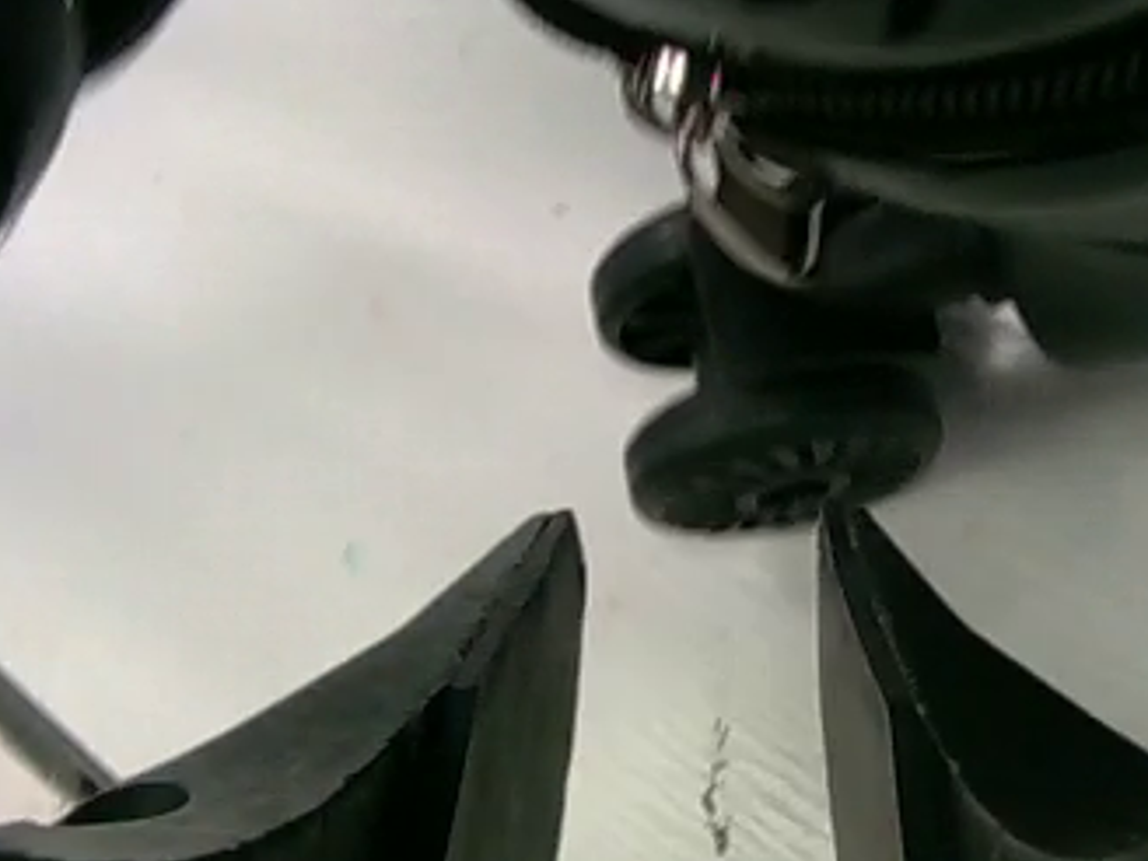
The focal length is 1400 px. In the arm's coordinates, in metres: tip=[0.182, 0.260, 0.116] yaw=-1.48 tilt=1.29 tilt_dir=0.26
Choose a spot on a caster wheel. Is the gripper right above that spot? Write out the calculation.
Caster wheel: pixel (726, 460)
Spot straight below the gripper: (1008, 658)
Gap right in the picture ≈ -0.023 m
Gap up in the picture ≈ 0.024 m
Picture right, in the arm's axes = (cos(yaw), sin(yaw)) = (cos(-1.48), sin(-1.48)) = (0.091, -0.996)
Picture up, in the arm's axes = (-sin(yaw), cos(yaw)) = (0.996, 0.091)
Move = gap right * picture right + gap up * picture up = -0.023 * (0.091, -0.996) + 0.024 * (0.996, 0.091) = (0.022, 0.025) m
Target = tip + move = (0.182, 0.260) + (0.022, 0.025) = (0.204, 0.285) m
Distance to move = sqrt(0.022^2 + 0.025^2) = 0.033 m
Lined up (within 0.02 m)? 0.033 >= 0.02, so no
